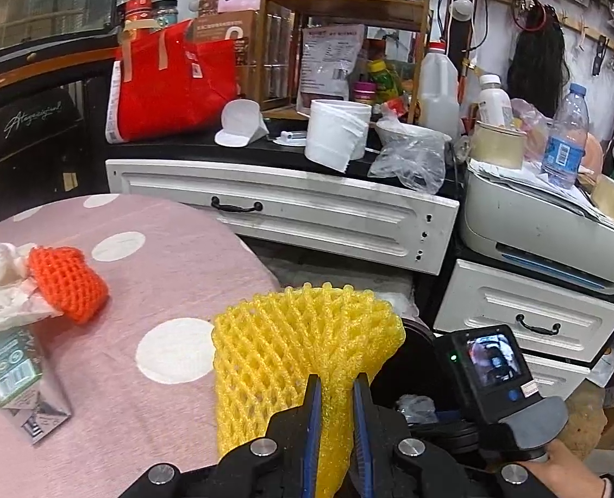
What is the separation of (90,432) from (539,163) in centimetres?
77.5

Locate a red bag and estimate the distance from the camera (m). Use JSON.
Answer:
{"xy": [170, 88], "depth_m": 0.603}

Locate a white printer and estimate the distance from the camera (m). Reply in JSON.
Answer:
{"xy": [545, 229], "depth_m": 0.435}

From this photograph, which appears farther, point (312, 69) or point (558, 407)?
point (312, 69)

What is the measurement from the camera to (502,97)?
0.468 meters

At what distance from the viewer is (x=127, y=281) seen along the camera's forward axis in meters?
0.301

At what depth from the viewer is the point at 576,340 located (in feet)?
1.737

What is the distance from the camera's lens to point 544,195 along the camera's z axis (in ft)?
1.376

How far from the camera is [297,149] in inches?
22.93

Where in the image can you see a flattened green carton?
(21, 376)

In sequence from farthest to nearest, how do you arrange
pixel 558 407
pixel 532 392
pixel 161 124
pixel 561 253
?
pixel 161 124 > pixel 561 253 > pixel 532 392 > pixel 558 407

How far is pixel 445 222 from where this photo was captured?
0.517 meters

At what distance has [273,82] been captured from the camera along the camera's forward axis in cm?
84.5

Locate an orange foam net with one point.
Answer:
(67, 283)

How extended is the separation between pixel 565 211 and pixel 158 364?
1.843ft

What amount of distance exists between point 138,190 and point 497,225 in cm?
73.6

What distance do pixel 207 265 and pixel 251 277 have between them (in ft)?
0.172

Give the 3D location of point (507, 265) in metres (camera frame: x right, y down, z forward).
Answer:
(0.365, 0.020, 0.533)

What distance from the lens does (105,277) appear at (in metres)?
0.306

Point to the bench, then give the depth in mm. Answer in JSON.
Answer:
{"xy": [165, 283], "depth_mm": 299}

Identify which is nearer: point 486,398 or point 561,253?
point 486,398

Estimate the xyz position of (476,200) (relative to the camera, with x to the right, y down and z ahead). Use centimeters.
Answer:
(26.5, -8.5, 47.7)

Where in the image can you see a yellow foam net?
[295,349]
